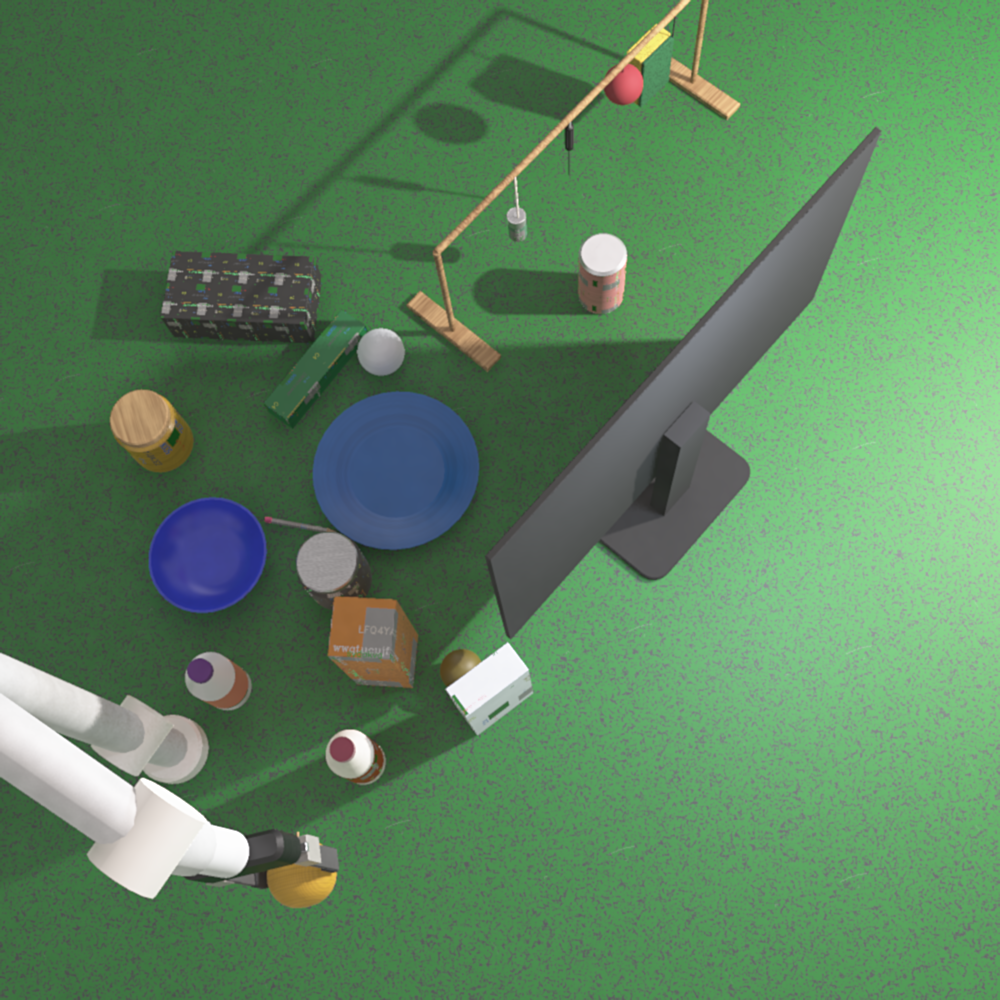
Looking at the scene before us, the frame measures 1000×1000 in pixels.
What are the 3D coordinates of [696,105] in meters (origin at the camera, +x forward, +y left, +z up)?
(1.849, -0.303, 0.609)

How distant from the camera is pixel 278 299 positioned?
1.715 meters

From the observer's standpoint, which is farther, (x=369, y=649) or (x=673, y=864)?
(x=673, y=864)

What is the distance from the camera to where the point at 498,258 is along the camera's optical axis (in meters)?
1.787

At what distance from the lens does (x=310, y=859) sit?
3.759 feet

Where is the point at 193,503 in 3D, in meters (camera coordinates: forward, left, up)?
(1.654, 0.423, -0.005)

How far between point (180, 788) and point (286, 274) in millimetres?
729

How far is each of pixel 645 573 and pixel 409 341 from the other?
19.15 inches

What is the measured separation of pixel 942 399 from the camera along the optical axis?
66.07 inches

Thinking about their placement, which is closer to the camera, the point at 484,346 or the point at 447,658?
the point at 447,658

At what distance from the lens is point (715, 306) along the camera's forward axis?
119.6 cm

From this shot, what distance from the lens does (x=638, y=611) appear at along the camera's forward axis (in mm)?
1611

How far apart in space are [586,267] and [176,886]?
38.51 inches

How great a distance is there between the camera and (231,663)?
5.044 feet

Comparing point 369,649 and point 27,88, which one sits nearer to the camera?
point 369,649

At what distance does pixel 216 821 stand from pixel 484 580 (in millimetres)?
471

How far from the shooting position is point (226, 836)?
3.520ft
